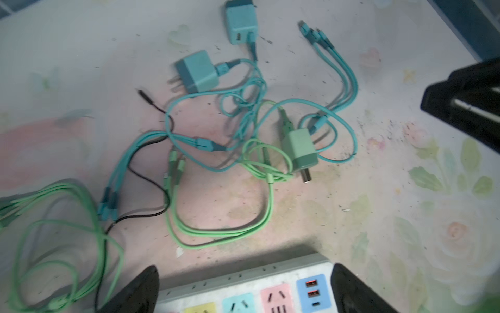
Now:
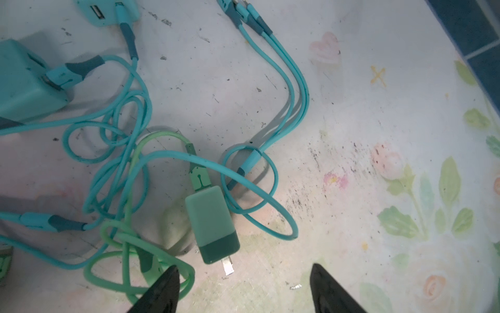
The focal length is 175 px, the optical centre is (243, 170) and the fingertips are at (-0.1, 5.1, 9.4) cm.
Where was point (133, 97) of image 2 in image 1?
[255, 82]
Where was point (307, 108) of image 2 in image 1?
[356, 94]
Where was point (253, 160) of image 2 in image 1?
[320, 123]
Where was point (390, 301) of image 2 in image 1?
[418, 234]
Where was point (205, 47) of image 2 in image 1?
[291, 56]
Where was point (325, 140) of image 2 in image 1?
[368, 116]
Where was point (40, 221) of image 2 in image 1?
[206, 142]
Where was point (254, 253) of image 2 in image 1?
[318, 183]
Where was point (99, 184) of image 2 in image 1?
[244, 121]
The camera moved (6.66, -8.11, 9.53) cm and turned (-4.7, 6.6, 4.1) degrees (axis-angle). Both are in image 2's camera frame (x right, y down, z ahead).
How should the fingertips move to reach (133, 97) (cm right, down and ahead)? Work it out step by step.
Match in image 1: (255, 82)
Lens distortion: small
Corrected for the turn = (255, 82) rotated by (4.7, -6.6, -4.1) degrees = (228, 63)
Shift in x = 228 − 133 = 95 px
Pixels from centre = 228 − 243 = -15 px
Depth = (focal length × move right − pixels from centre × move ahead) / shift = (175 × 6.66 − (-15) × 9.53) / 95 = (1165.5 − (-142.95)) / 95 = 1308.45 / 95 = 13.8 cm
Right of the camera ≈ -8.6 cm
Down from the camera ≈ -5.4 cm
Offset = (right, down, depth) − fingertips = (-8.6, -5.4, 13.8) − (-0.1, 5.1, 9.4) = (-8.5, -10.5, 4.4) cm
Would the fingertips close on that exact spot? no
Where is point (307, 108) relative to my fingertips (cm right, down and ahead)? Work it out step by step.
Match in image 1: (356, 94)
Lens distortion: small, but non-square pixels can throw off triangulation
Depth by eye ≈ 17.2 cm
Right of the camera ≈ 6.3 cm
Down from the camera ≈ -5.7 cm
Offset = (right, down, depth) − fingertips = (6.3, -5.7, 17.2) − (-0.1, 5.1, 9.4) = (6.4, -10.8, 7.8) cm
Would the fingertips close on that exact spot? no
